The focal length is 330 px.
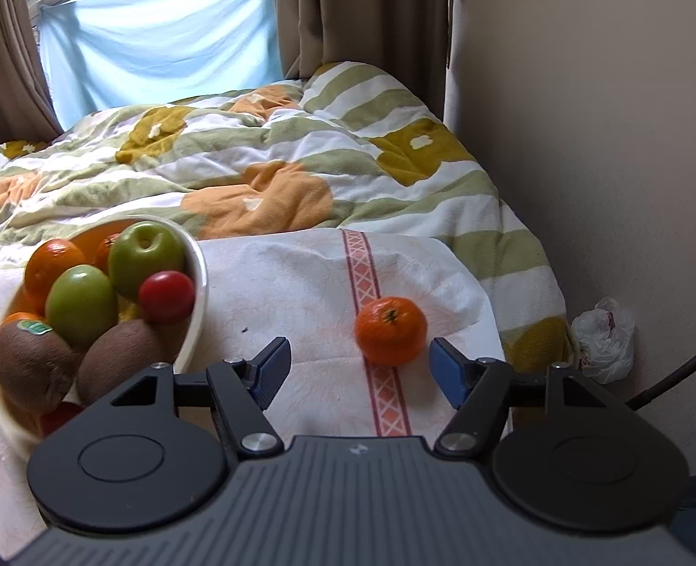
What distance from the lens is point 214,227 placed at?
538mm

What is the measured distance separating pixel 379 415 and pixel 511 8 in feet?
3.227

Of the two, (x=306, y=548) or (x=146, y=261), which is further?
(x=146, y=261)

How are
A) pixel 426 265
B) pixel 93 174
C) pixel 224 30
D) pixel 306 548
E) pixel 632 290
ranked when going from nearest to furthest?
pixel 306 548 → pixel 426 265 → pixel 632 290 → pixel 93 174 → pixel 224 30

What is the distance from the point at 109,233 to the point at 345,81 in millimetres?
835

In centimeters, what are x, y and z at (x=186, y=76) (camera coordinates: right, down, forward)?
(-68.7, -85.1, 110.7)

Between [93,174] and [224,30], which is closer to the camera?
[93,174]

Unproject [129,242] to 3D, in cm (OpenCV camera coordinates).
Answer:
(-13.6, -2.3, 17.7)

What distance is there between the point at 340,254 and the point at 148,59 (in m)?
1.464

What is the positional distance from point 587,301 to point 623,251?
150 mm

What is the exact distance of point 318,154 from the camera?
63.7 cm

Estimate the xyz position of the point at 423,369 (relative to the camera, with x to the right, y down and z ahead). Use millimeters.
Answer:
(42, 49, 185)

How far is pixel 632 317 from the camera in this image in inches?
17.95

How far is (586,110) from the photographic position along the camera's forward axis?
49.0 centimetres

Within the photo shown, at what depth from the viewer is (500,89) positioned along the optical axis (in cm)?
76.6

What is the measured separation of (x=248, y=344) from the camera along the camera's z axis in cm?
19.8

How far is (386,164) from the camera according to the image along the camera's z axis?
662 millimetres

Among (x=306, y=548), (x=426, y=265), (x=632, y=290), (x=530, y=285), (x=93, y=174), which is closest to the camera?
(x=306, y=548)

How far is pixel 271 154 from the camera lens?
2.187 feet

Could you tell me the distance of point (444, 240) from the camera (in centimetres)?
46.9

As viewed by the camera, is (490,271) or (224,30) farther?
(224,30)

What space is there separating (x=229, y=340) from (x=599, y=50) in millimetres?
754

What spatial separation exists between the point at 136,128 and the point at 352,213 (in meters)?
0.749
